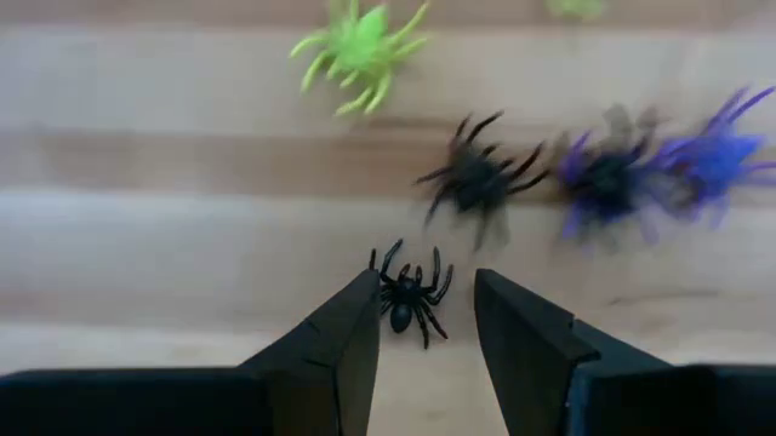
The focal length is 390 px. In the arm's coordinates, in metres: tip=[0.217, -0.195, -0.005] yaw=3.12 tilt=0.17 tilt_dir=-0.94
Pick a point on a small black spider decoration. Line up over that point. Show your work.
Small black spider decoration: at (410, 297)
Spot straight below the gripper: (433, 278)
Offset right in the picture: about -0.007 m
Offset up in the picture: about -0.007 m
Picture right, in the arm's axes = (cos(yaw), sin(yaw)) = (cos(3.12), sin(3.12)) = (-1.000, 0.022)
Picture up, in the arm's axes = (-sin(yaw), cos(yaw)) = (-0.022, -1.000)
Move = offset right * picture right + offset up * picture up = -0.007 * (-1.000, 0.022) + (-0.007) * (-0.022, -1.000) = (0.007, 0.007) m
New position = tip + move = (0.217, -0.195) + (0.007, 0.007) = (0.224, -0.188) m
Distance to move = sqrt(0.007^2 + 0.007^2) = 0.010 m
Already lined up (within 0.02 m)? 0.010 < 0.02, so yes
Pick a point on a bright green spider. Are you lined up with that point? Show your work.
Bright green spider: at (361, 53)
Spot straight below the gripper: (433, 278)
Offset right in the picture: about -0.019 m
Offset up in the picture: about 0.061 m
Picture right, in the arm's axes = (cos(yaw), sin(yaw)) = (cos(3.12), sin(3.12)) = (-1.000, 0.022)
Picture up, in the arm's axes = (-sin(yaw), cos(yaw)) = (-0.022, -1.000)
Move = offset right * picture right + offset up * picture up = -0.019 * (-1.000, 0.022) + 0.061 * (-0.022, -1.000) = (0.018, -0.061) m
New position = tip + move = (0.217, -0.195) + (0.018, -0.061) = (0.235, -0.256) m
Distance to move = sqrt(0.018^2 + (-0.061)^2) = 0.064 m
Lined up (within 0.02 m)? 0.064 >= 0.02, so no
